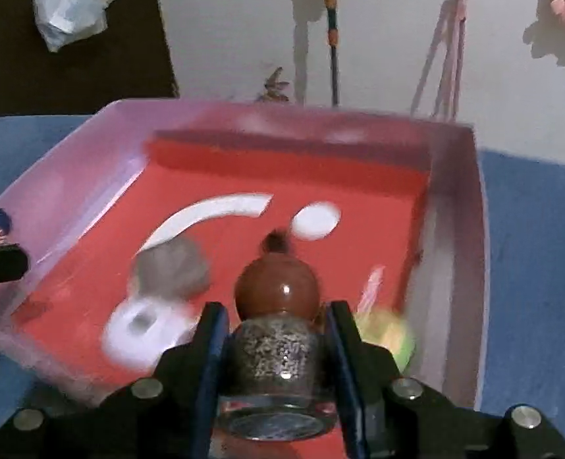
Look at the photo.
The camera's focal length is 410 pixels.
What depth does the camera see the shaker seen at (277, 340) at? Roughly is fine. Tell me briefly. Roughly 10 centimeters.
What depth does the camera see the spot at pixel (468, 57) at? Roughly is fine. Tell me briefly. Roughly 111 centimeters.
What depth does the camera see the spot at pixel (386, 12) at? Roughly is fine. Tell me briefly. Roughly 110 centimeters.
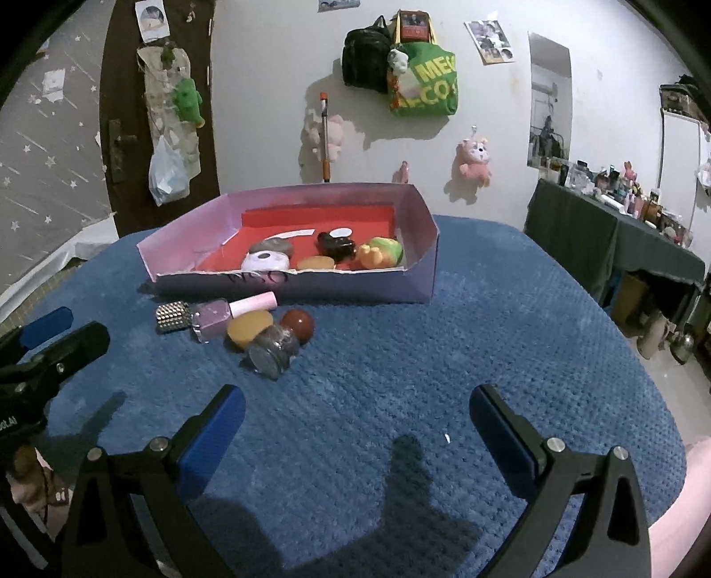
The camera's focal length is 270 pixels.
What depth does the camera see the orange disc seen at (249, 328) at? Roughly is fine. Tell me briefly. Roughly 19 centimeters.
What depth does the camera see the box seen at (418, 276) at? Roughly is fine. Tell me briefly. Roughly 22 centimeters.
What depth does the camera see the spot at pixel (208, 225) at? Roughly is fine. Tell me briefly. Roughly 37 centimeters.
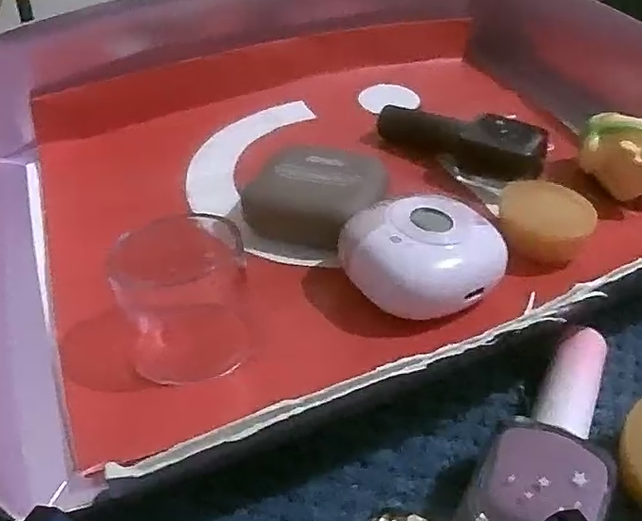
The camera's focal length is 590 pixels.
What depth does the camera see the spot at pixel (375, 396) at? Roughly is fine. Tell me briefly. Roughly 13 centimeters.
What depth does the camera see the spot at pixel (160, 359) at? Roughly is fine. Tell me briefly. Roughly 16 centimeters.
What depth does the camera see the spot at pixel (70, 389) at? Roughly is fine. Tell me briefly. Roughly 16 centimeters.
